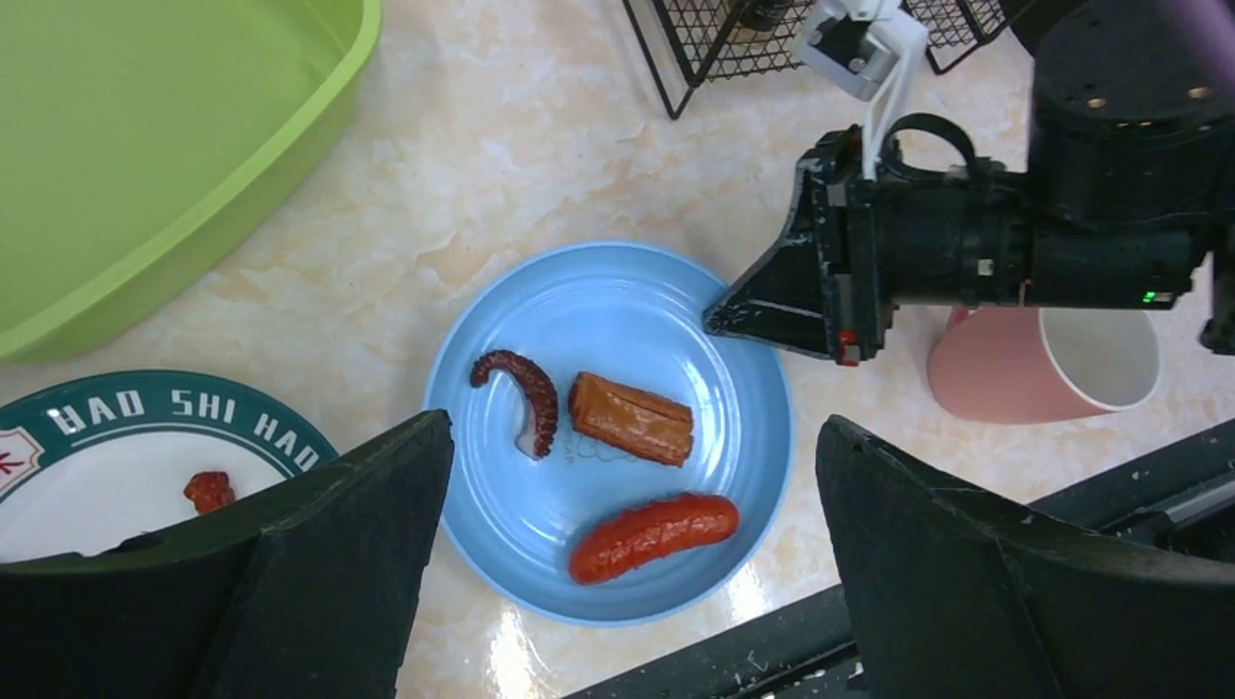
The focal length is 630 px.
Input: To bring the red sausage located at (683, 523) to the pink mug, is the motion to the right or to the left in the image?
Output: right
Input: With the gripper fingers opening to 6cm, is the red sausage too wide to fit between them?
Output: no
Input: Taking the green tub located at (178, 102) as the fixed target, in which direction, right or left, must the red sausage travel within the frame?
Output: left
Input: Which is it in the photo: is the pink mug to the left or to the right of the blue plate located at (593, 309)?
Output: right
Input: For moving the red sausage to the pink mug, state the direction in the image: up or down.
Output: up
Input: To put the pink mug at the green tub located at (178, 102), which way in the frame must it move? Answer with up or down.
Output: up
